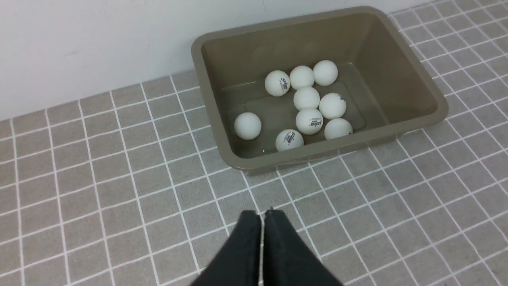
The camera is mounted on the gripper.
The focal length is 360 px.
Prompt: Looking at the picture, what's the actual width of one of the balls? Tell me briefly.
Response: Close to 39 millimetres.

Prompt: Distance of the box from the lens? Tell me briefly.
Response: 511 millimetres or so.

